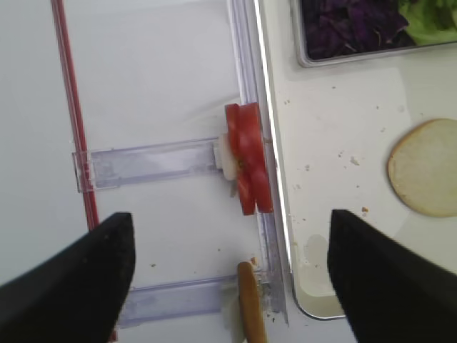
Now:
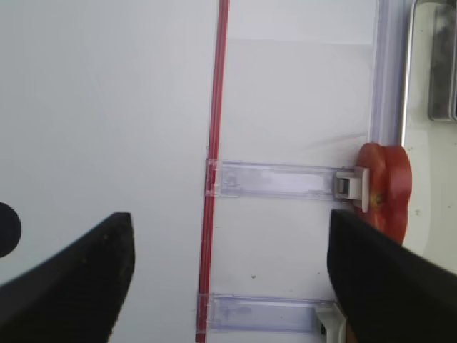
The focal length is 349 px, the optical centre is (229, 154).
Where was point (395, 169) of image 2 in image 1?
[247, 128]
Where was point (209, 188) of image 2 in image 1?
[84, 183]
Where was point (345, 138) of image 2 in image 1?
[217, 103]
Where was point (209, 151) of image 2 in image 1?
[75, 144]
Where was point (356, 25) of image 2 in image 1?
out of view
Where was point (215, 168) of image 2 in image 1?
[86, 161]
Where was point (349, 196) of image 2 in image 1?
[216, 165]
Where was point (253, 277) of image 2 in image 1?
[153, 266]
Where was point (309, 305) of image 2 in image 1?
[214, 283]
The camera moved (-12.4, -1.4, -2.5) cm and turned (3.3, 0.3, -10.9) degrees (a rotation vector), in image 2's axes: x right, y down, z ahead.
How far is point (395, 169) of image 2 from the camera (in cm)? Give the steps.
Match in image 1: (247, 128)
Lens distortion: small
With the camera's turn undone = (247, 128) rotated by (-3.3, -0.3, 10.9) degrees = (248, 152)
Disparity in x = 248 - 395 = -147 px
Pixels from centre = 248 - 229 = 19 px
Depth = (focal length · move right - pixels from centre · move ahead) / disparity = (349 · (-12.4) - 19 · (-2.5)) / (-147) = (-4327.6 - (-47.5)) / (-147) = -4280.1 / (-147) = 29.1 cm
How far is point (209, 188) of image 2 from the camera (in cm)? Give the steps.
Match in image 1: (84, 183)
Lens distortion: small
With the camera's turn undone = (84, 183) rotated by (-3.3, -0.3, 10.9) degrees = (76, 175)
Disparity in x = 76 - 209 = -133 px
Pixels from centre = 76 - 229 = -153 px
Depth = (focal length · move right - pixels from centre · move ahead) / disparity = (349 · (-12.4) - (-153) · (-2.5)) / (-133) = (-4327.6 - 382.5) / (-133) = -4710.1 / (-133) = 35.4 cm
